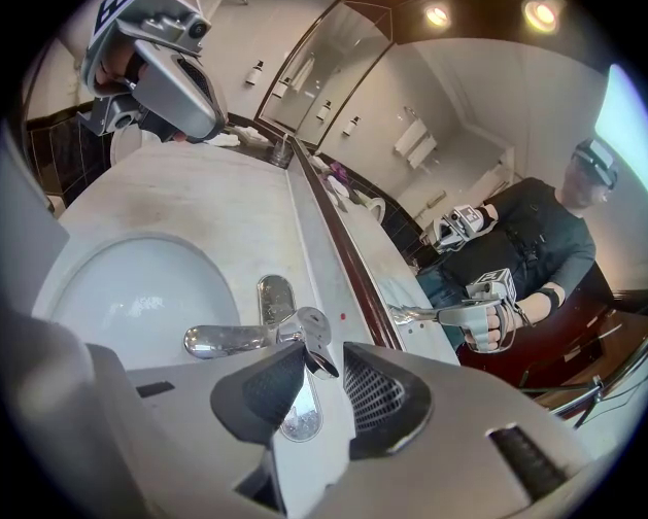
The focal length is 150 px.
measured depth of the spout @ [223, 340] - 11.4 centimeters
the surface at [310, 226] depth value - 39.2 centimeters
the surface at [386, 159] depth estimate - 128.4 centimeters
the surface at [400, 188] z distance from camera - 160.1 centimeters
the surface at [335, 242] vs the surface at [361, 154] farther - the surface at [361, 154]
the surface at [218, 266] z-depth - 24.2 centimeters
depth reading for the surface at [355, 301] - 23.1 centimeters
